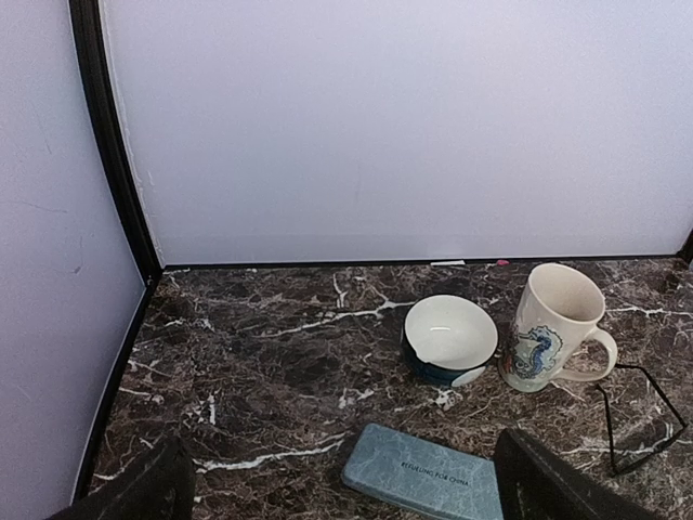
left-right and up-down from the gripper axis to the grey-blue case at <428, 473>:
Right: 8 cm and down: 21 cm.
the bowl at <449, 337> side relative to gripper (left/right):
Right.
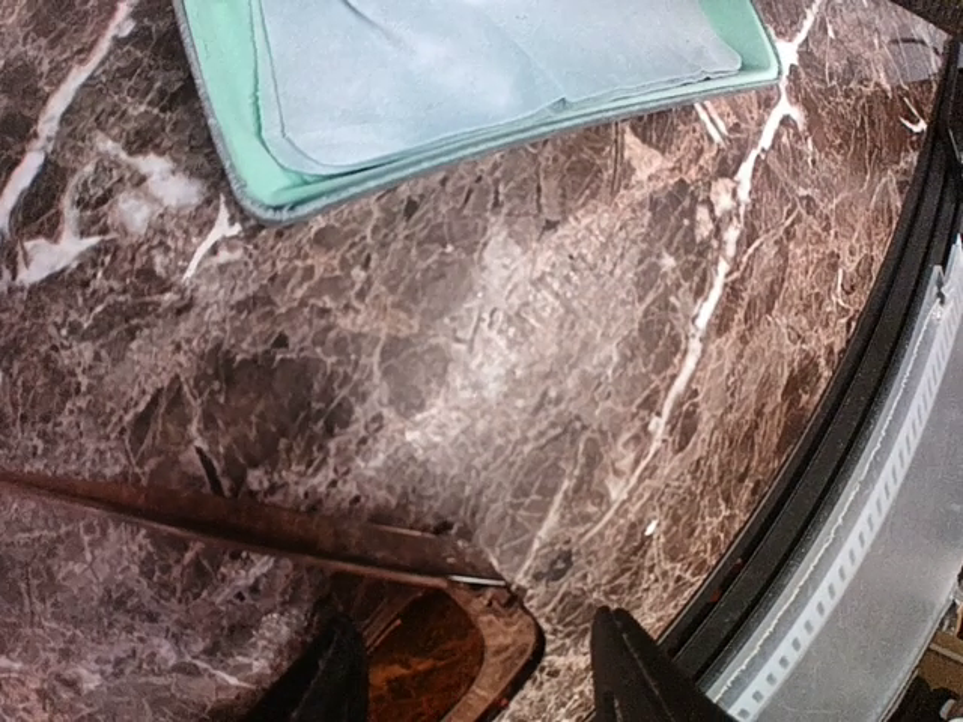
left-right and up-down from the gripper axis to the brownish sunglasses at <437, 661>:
Left: 1 cm and down: 3 cm.
